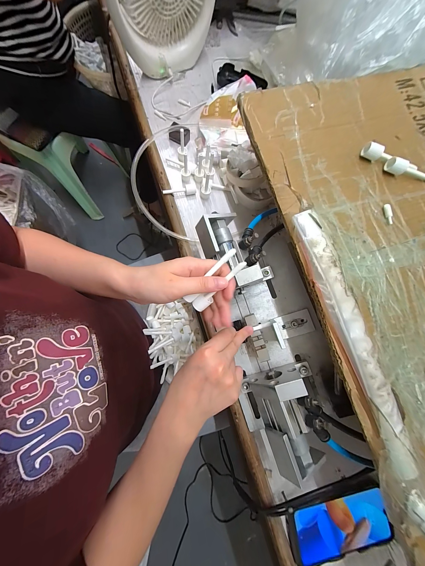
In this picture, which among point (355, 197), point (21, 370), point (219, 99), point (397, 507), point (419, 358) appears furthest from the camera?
point (219, 99)

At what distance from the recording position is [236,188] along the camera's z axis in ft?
1.30

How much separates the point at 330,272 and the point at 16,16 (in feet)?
2.93

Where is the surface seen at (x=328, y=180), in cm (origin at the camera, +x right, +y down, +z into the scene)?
(16.1, -14.3, 28.4)

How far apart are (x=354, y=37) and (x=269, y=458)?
0.69 m

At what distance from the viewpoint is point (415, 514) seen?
19.7 centimetres

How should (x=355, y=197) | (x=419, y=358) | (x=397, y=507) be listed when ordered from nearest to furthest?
1. (x=397, y=507)
2. (x=419, y=358)
3. (x=355, y=197)

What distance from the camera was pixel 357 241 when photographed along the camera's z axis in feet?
0.87

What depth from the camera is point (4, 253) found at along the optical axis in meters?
0.22

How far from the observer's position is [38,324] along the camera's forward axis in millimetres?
187

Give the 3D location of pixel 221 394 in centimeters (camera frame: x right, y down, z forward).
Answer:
(1.0, 12.3, 22.6)

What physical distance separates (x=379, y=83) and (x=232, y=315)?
446 mm

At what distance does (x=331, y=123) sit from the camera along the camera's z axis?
304mm

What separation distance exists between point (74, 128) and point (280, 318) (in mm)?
878

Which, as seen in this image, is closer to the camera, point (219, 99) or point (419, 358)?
point (419, 358)

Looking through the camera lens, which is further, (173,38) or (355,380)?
(173,38)

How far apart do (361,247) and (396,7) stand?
366mm

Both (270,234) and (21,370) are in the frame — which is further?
(270,234)

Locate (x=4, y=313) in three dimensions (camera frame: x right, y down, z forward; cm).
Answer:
(-16.8, 2.5, 16.5)

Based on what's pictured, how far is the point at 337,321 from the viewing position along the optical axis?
229mm

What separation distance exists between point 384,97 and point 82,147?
4.550 feet

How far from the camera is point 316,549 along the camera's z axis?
0.31 metres

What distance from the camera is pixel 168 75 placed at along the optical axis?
0.45 m
